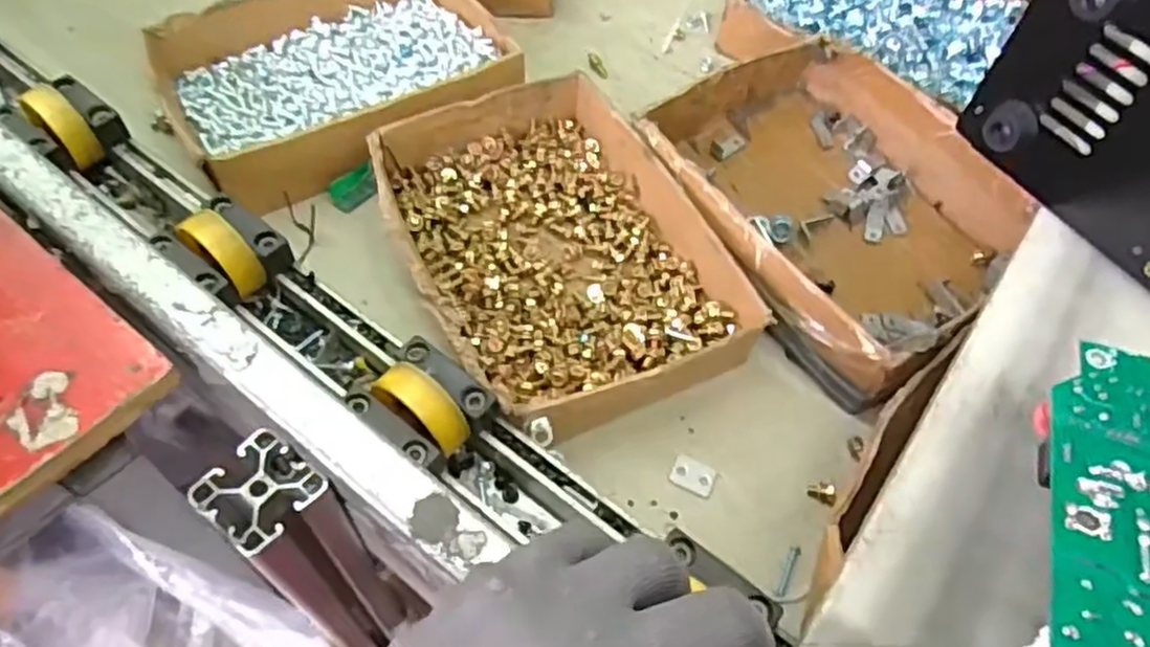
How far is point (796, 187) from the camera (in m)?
0.422
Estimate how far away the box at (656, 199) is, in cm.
41.5
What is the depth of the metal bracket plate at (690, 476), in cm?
37.2
